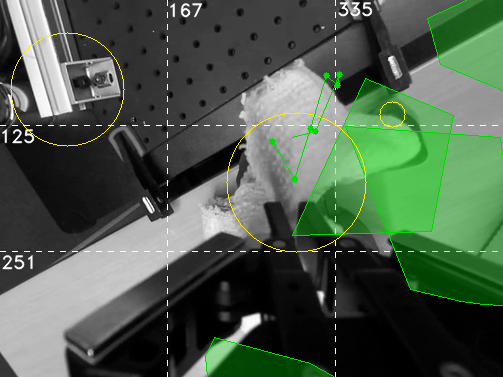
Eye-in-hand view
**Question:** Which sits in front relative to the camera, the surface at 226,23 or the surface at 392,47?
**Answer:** surface at 392,47

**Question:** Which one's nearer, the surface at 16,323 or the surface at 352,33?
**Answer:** surface at 352,33

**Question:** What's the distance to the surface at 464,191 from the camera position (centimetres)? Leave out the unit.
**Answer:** 37.2

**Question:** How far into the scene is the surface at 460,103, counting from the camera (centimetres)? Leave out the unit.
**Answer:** 35.2

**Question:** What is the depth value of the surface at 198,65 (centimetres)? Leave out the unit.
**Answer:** 37.8

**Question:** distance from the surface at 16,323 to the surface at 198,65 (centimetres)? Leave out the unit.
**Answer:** 46.6

